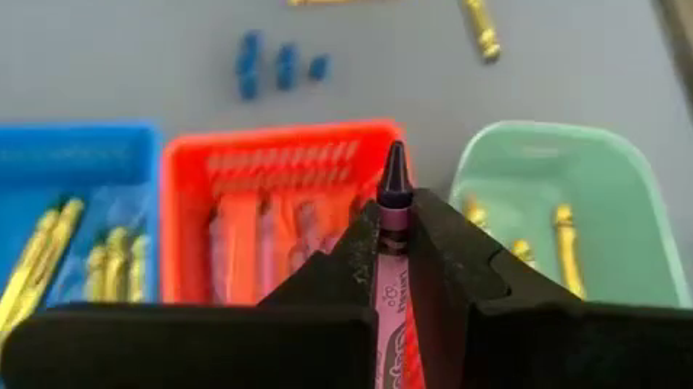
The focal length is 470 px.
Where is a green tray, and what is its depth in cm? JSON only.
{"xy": [536, 166], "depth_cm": 27.3}
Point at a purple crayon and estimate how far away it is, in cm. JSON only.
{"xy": [394, 187], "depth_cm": 10.0}
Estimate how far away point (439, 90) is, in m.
0.314
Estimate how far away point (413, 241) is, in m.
0.084
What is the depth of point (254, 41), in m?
0.290
